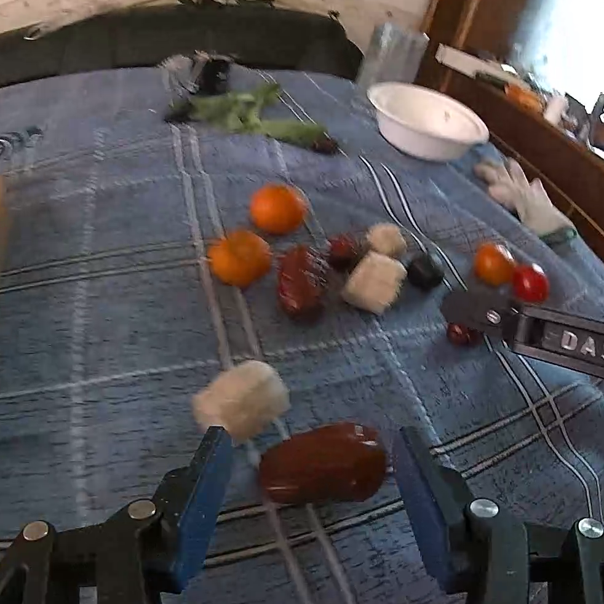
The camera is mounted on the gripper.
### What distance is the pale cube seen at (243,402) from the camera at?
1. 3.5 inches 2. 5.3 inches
2

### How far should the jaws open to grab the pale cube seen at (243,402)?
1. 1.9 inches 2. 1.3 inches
2

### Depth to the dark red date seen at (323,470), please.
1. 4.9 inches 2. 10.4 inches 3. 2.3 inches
1

